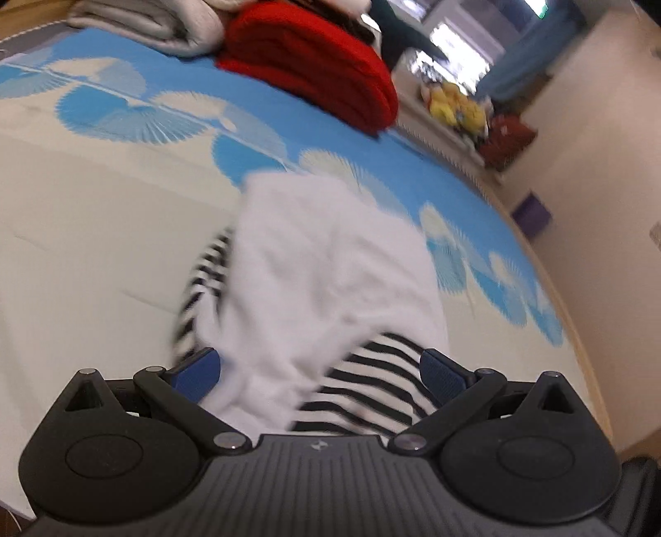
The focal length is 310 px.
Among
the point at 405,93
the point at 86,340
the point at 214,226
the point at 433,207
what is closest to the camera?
the point at 86,340

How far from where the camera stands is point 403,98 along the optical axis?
1.213 metres

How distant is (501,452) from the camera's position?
0.162 feet

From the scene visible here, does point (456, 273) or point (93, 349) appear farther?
point (456, 273)

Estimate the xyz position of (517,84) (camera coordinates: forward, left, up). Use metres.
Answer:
(1.472, -1.325, 1.305)

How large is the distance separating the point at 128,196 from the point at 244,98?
1.492 ft

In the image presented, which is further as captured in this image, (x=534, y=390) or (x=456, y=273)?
(x=456, y=273)

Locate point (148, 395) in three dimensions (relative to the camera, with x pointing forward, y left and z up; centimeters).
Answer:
(7.5, 5.1, -3.5)

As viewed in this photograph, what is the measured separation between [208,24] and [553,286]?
1.539 m

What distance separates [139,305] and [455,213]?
0.870m

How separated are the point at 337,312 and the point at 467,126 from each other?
1.628 metres

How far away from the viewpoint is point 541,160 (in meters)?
1.323

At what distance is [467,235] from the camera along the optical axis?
2.588 ft

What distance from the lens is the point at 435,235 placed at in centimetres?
65.4

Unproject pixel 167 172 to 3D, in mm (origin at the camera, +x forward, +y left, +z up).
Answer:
(336, 193, 131)

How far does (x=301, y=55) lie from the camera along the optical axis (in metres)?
0.670

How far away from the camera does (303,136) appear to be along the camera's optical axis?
2.023 ft

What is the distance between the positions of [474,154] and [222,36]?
1.363m

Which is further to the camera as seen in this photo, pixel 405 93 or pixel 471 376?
pixel 405 93

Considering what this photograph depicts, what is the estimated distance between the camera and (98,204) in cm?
25.3

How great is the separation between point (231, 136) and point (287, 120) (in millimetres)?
220

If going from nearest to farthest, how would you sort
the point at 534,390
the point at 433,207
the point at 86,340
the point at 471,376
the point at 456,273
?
the point at 534,390
the point at 471,376
the point at 86,340
the point at 456,273
the point at 433,207

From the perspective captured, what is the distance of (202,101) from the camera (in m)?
0.498
